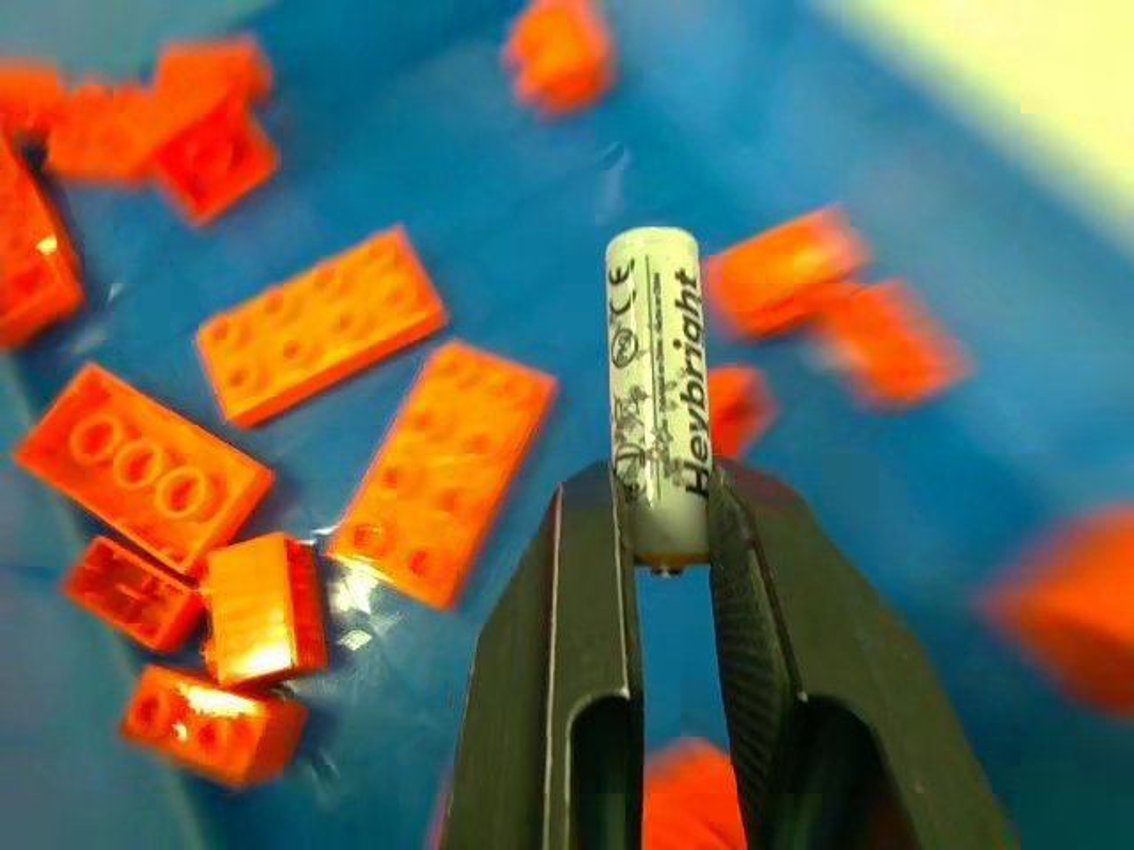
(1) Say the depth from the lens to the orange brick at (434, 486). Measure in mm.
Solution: The distance from the camera to the orange brick at (434, 486) is 162 millimetres.
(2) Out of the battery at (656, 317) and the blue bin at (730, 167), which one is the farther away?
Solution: Of the battery at (656, 317) and the blue bin at (730, 167), the one sitting further away is the blue bin.
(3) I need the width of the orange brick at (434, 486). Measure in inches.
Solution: The physical width of the orange brick at (434, 486) comes out to 1.2 inches.
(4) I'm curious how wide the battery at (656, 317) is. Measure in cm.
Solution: The battery at (656, 317) has a width of 1.4 centimetres.
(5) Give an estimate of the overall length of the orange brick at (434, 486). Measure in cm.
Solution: The estimate for the length of the orange brick at (434, 486) is 6.0 centimetres.
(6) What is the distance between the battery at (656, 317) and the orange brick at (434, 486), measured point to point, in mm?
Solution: Measured point to point, the battery at (656, 317) and the orange brick at (434, 486) are 78 millimetres apart.
